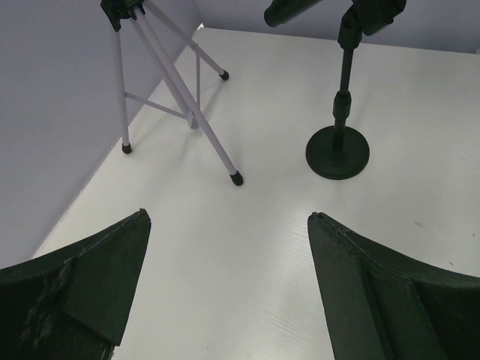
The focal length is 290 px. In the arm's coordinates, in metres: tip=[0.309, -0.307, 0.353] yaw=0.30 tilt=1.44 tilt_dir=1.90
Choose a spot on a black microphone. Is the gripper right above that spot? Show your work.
Black microphone: pixel (279, 15)
Going straight down, the gripper lands at: (289, 314)
Error right in the image ≈ 0.037 m (measured in the arm's xy plane; from this camera angle, the point appears left of the landing spot)
Error up in the image ≈ 0.260 m
Image right, in the arm's axes = (cos(yaw), sin(yaw)) = (cos(0.30), sin(0.30)) = (0.955, 0.296)
Image up, in the arm's axes = (-sin(yaw), cos(yaw)) = (-0.296, 0.955)
Move = error right * image right + error up * image up = 0.037 * (0.955, 0.296) + 0.260 * (-0.296, 0.955) = (-0.042, 0.259) m
Target = tip + move = (0.309, -0.307) + (-0.042, 0.259) = (0.267, -0.048) m
Distance to move = sqrt((-0.042)^2 + 0.259^2) = 0.262 m
Lined up (within 0.02 m)? 0.262 >= 0.02, so no
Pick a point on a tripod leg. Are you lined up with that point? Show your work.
Tripod leg: pixel (114, 35)
Going straight down, the gripper lands at: (289, 314)
Error right in the image ≈ -0.190 m
Error up in the image ≈ 0.329 m
Image right, in the arm's axes = (cos(yaw), sin(yaw)) = (cos(0.30), sin(0.30)) = (0.955, 0.296)
Image up, in the arm's axes = (-sin(yaw), cos(yaw)) = (-0.296, 0.955)
Move = error right * image right + error up * image up = -0.190 * (0.955, 0.296) + 0.329 * (-0.296, 0.955) = (-0.279, 0.258) m
Target = tip + move = (0.309, -0.307) + (-0.279, 0.258) = (0.030, -0.049) m
Distance to move = sqrt((-0.279)^2 + 0.258^2) = 0.380 m
Lined up (within 0.02 m)? 0.380 >= 0.02, so no
